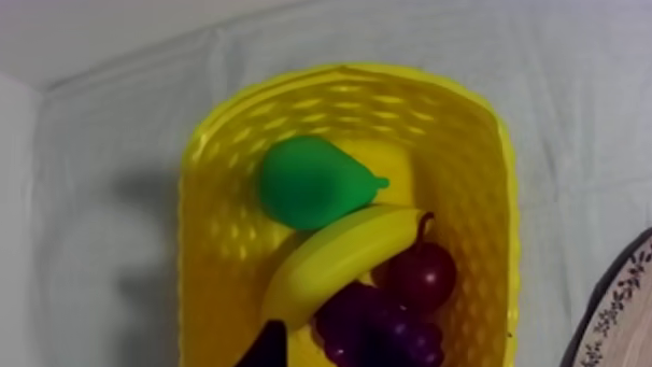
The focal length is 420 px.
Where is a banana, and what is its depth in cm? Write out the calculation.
Pixel: (371, 234)
Edges: (316, 232), (353, 280)
Apparent size = √((353 - 316)² + (280 - 232)²) = 61 px
Physical size ≈ 4.0 cm
Depth = focal length · physical size / apparent size = 420 · 4.0 / 61 = 27.5 cm
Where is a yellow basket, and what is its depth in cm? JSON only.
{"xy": [414, 125], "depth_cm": 27.3}
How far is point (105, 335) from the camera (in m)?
0.348
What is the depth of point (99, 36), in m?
0.335
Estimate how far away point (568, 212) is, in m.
0.298
